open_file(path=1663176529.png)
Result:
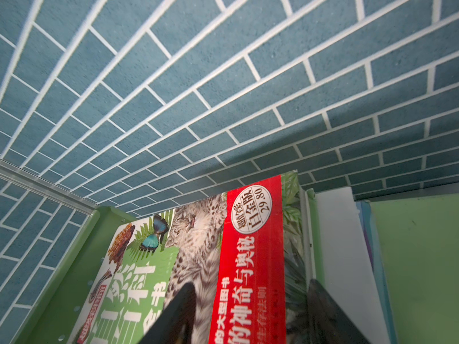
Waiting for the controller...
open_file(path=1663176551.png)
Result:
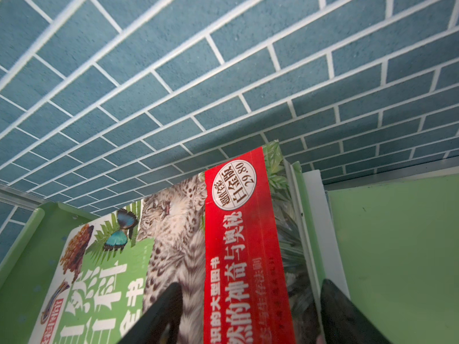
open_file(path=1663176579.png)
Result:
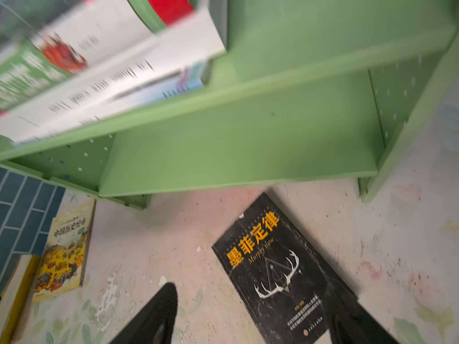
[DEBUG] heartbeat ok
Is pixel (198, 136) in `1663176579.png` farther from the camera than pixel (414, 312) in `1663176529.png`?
yes
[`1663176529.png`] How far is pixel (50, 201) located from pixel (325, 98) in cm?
81.2 cm
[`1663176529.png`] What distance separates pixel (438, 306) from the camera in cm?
10.1 cm
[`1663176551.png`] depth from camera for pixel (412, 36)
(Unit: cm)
21.4 cm
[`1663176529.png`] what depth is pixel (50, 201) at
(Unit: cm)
65.5 cm
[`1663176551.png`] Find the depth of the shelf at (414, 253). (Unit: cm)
11.6 cm
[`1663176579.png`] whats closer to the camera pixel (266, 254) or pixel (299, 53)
pixel (299, 53)
